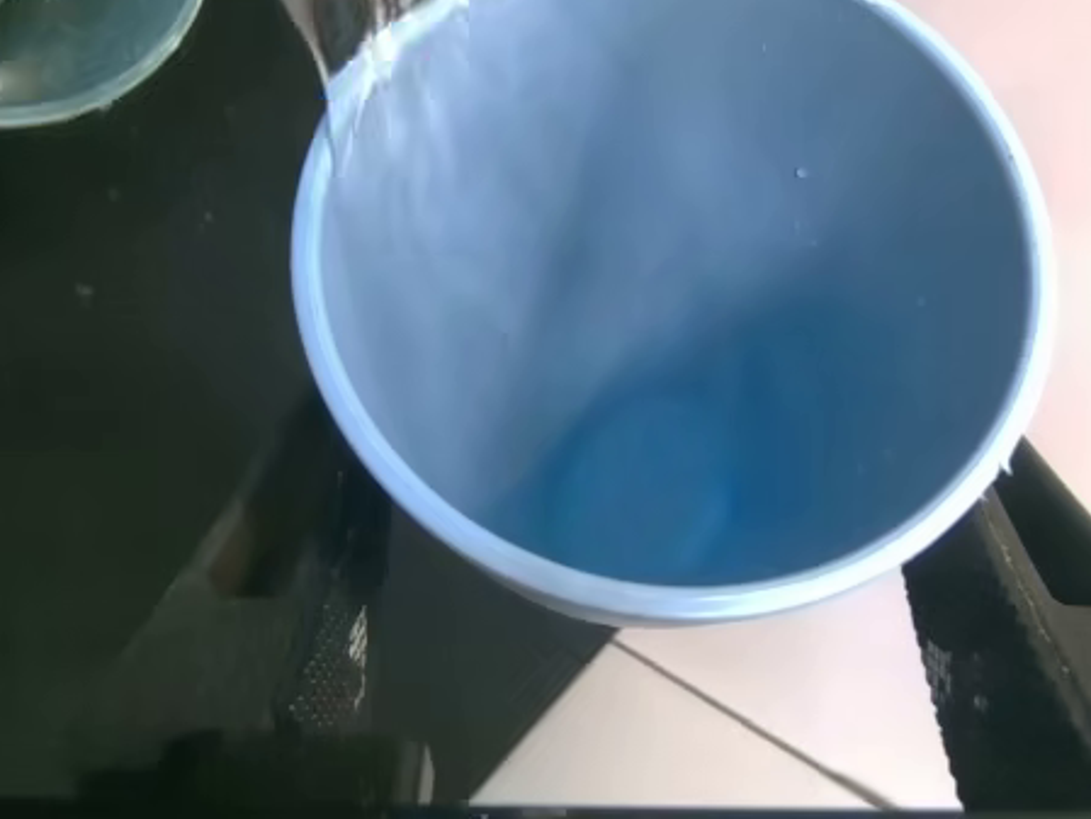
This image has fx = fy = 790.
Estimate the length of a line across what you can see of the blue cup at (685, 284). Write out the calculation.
Physical span ~ 7.5 cm
Opposite edges: (295, 284), (1048, 284)
Apparent span = 1048 - 295 = 753 px
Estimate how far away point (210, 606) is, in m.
0.073
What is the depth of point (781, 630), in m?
0.472
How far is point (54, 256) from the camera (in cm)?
21.1
